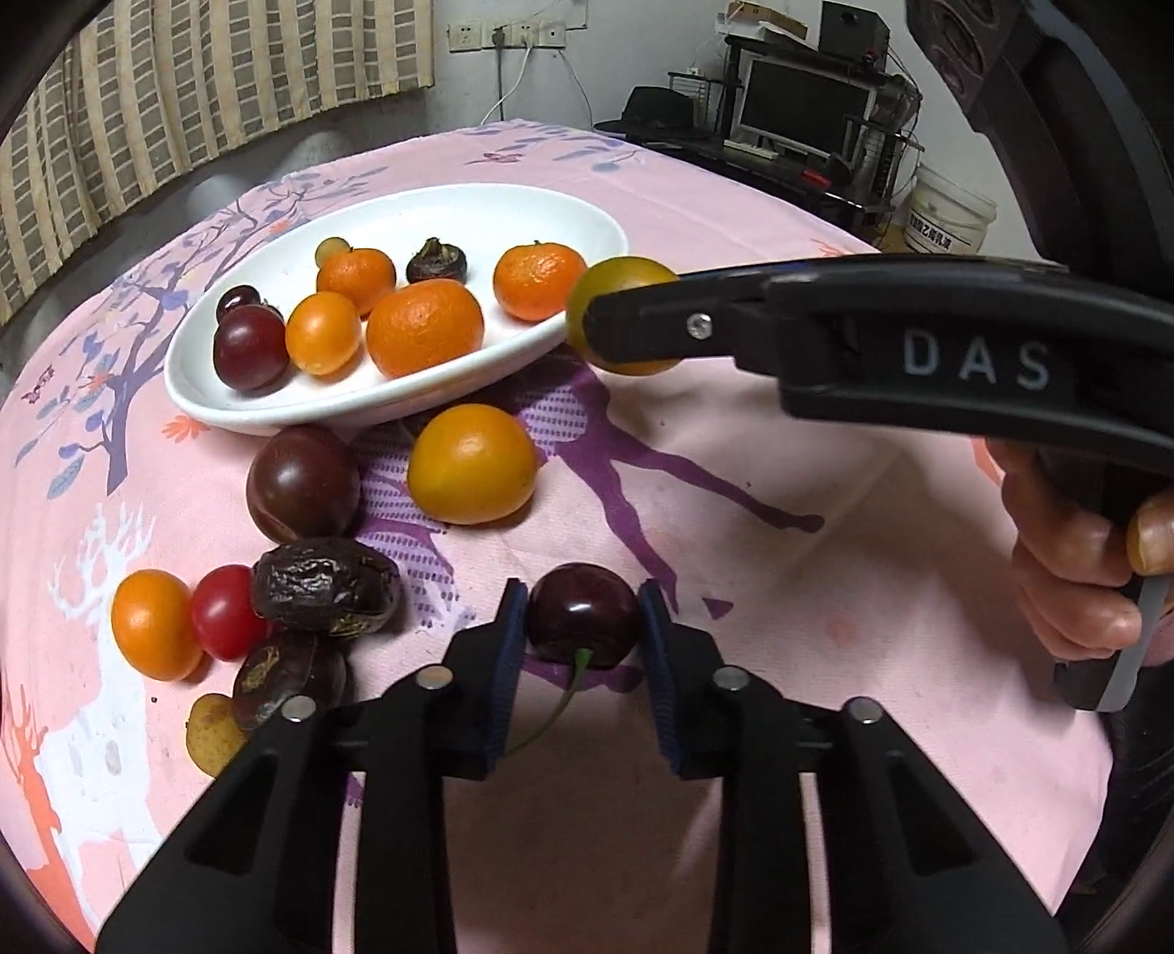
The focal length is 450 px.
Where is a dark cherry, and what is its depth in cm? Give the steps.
Position in the image: (580, 607)
Endpoints: (578, 649), (592, 564)
Span in pixels = sqrt((592 - 578)^2 + (649 - 564)^2) = 86 px
Physical span: about 2.2 cm
Distance = focal length * physical span / span in pixels = 450 * 2.2 / 86 = 11.5 cm
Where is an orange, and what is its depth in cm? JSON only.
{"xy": [434, 323], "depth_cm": 14.5}
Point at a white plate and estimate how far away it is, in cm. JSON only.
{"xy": [486, 220], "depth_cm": 27.0}
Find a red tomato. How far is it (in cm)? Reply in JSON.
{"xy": [226, 624], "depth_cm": 9.4}
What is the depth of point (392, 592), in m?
0.107
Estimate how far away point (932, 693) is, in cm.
10.0
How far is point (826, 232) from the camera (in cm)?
30.4
